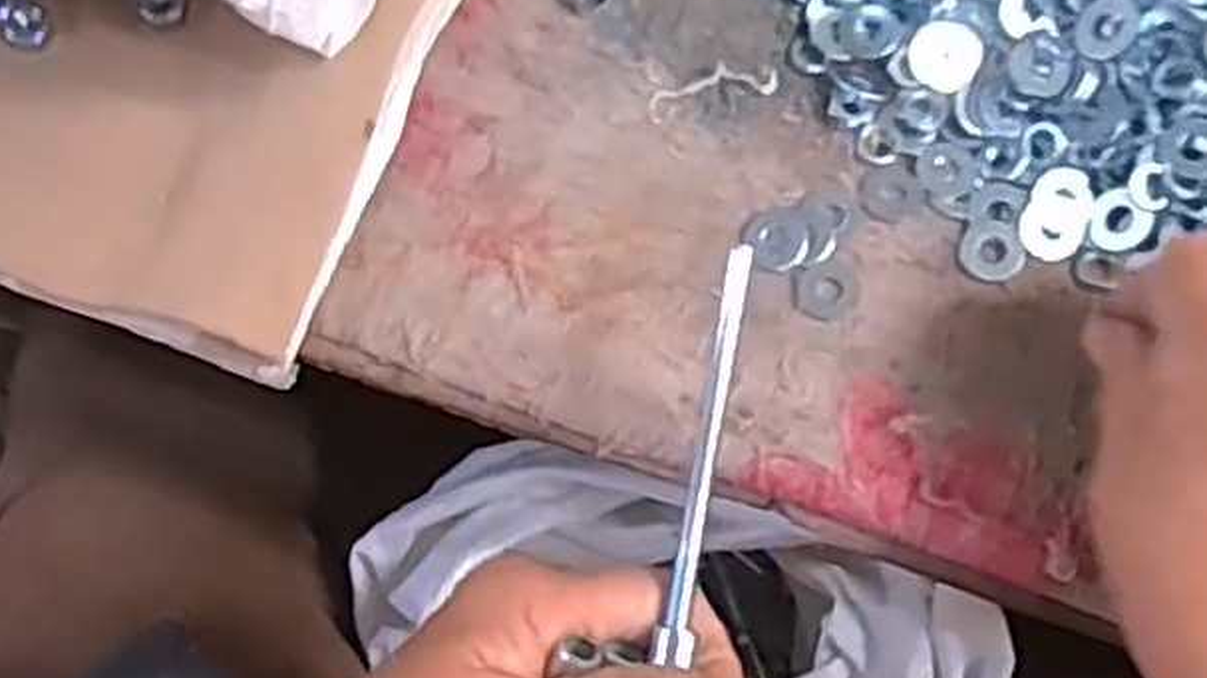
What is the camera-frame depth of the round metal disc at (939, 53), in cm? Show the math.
Opposite edges: (904, 57), (983, 57)
True size across the view ≈ 2.4 cm
Size in pixels = 983 - 904 = 79 px
Focal length ≈ 1240 px
Distance from the camera = focal length * true size / size in pixels = 1240 * 2.4 / 79 = 37.7 cm
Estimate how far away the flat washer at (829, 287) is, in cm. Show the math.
Opposite edges: (794, 305), (857, 276)
True size across the view ≈ 2.0 cm
Size in pixels = sqrt((857 - 794)^2 + (305 - 276)^2) = 69 px
Distance from the camera = focal length * true size / size in pixels = 1240 * 2.0 / 69 = 35.9 cm
